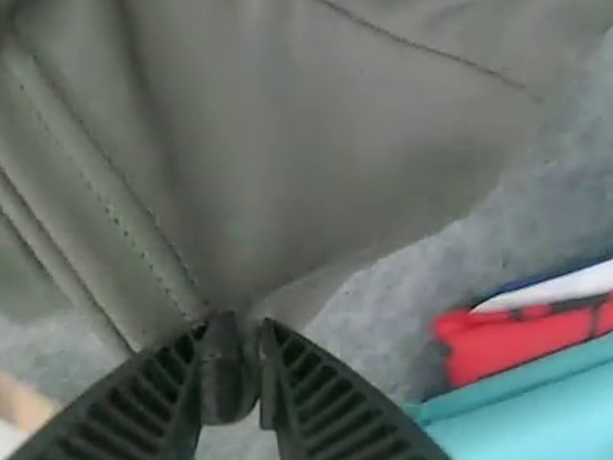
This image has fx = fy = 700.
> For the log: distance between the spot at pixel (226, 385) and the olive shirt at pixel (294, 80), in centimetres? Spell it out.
eleven centimetres
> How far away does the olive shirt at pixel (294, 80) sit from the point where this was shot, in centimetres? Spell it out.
twenty-one centimetres
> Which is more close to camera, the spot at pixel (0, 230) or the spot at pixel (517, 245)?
the spot at pixel (0, 230)
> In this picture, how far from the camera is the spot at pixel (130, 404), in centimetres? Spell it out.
ten centimetres
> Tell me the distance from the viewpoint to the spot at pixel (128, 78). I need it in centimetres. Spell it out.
twenty centimetres
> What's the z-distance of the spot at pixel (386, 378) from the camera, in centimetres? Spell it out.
twenty-six centimetres
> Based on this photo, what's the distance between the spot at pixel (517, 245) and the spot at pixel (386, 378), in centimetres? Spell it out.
seven centimetres
